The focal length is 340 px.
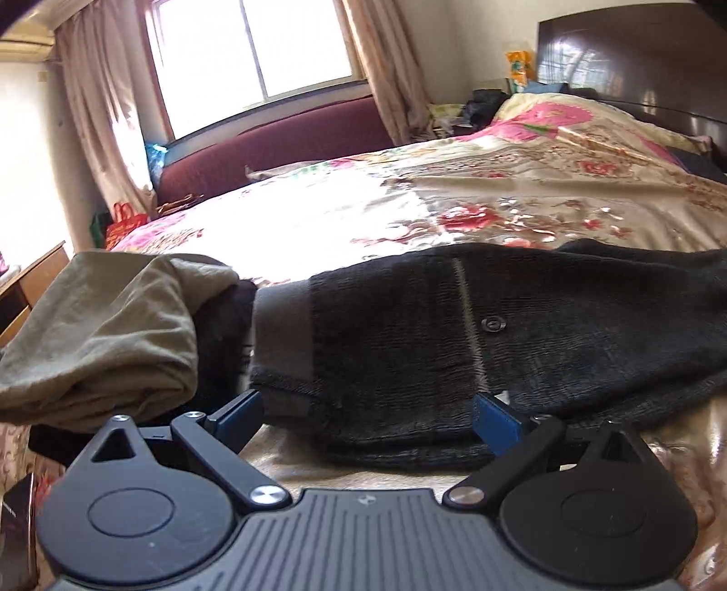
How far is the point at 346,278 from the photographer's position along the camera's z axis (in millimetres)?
238

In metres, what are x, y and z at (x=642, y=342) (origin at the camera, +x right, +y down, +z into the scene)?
(0.190, 0.017, 0.176)

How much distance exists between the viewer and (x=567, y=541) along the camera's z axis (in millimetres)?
41

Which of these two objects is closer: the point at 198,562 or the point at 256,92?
the point at 198,562

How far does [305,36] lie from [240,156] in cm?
103.9

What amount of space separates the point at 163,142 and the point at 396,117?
162.1 cm

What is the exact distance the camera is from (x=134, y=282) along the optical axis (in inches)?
8.71

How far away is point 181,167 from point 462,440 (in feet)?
7.73

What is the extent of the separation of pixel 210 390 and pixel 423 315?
6.01 inches

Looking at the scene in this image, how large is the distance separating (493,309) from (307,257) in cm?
27.7

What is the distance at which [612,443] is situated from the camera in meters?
0.07

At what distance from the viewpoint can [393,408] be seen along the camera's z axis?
193 mm

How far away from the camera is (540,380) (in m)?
0.18

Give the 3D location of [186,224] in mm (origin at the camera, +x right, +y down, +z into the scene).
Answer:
(-556, -286, 920)

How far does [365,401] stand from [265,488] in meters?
0.14

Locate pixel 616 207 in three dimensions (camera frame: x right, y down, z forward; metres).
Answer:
(0.380, -0.165, 0.390)

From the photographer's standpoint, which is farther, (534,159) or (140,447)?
(534,159)

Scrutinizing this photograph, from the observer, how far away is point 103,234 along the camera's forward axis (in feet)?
5.91

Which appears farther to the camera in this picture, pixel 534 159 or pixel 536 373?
pixel 534 159

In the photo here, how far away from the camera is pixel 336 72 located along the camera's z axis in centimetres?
195.7

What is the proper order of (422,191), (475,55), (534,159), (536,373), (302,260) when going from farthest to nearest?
1. (475,55)
2. (534,159)
3. (422,191)
4. (302,260)
5. (536,373)

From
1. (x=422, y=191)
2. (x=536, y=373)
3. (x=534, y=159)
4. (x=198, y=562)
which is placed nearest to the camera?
(x=198, y=562)

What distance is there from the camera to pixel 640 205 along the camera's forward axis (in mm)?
395
